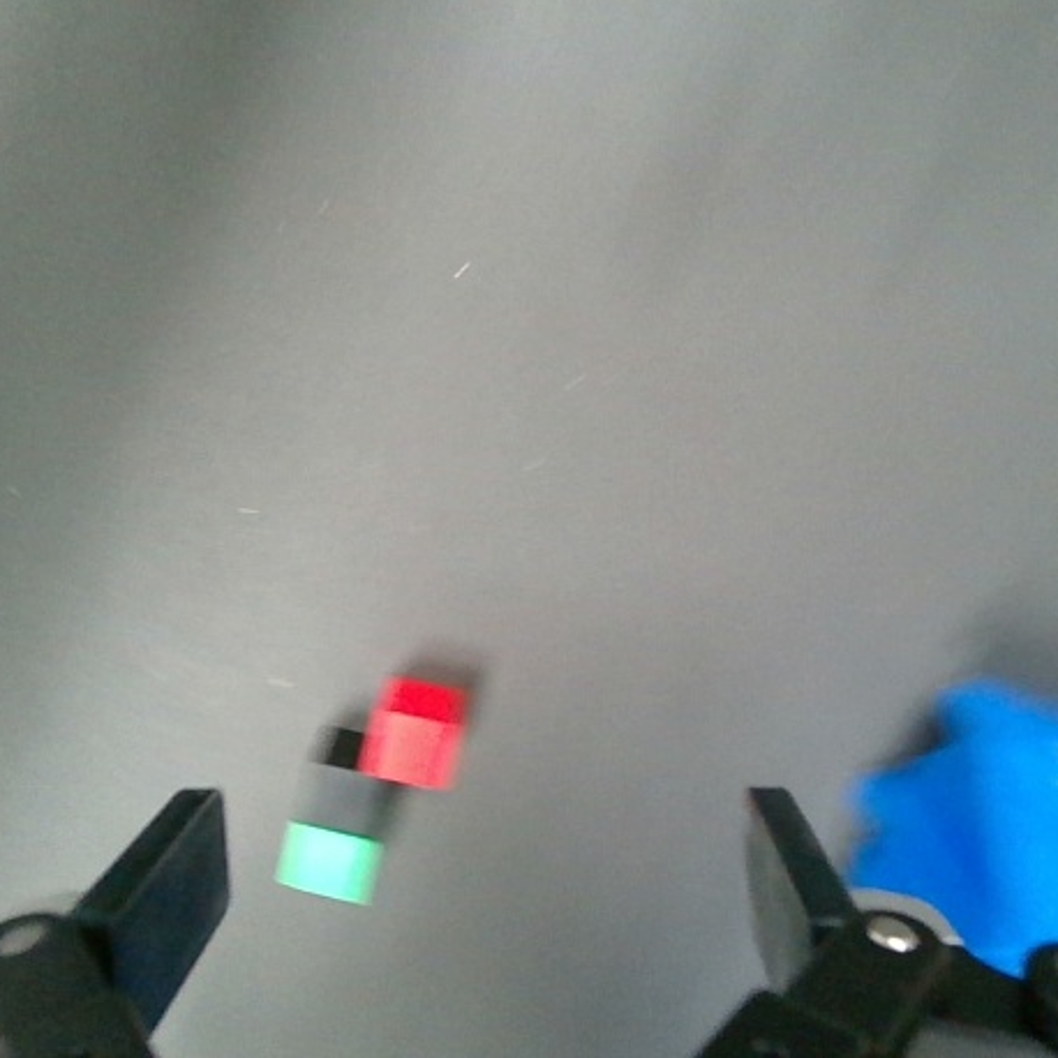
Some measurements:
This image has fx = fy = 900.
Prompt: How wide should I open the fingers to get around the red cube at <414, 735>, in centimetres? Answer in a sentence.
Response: I'd estimate 4.2 cm.

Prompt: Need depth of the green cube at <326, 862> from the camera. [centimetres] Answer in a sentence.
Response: I'd say 41.2 cm.

